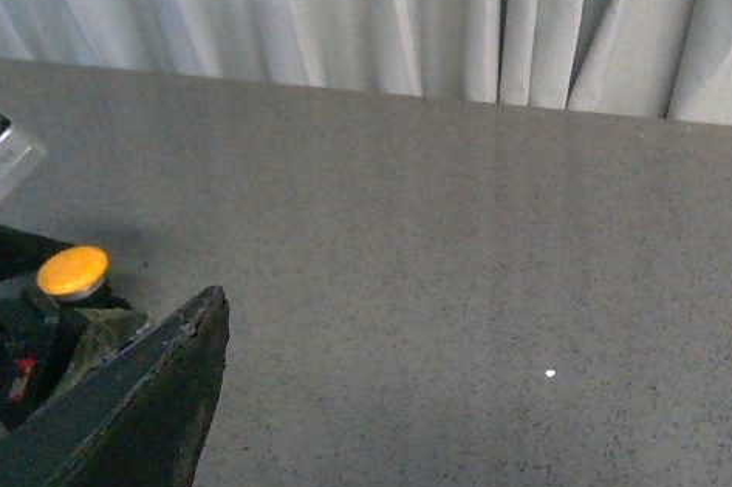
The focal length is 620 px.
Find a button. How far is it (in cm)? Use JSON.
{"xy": [71, 272], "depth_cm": 35.2}
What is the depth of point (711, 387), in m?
0.363
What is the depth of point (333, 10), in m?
0.702
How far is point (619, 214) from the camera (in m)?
0.510
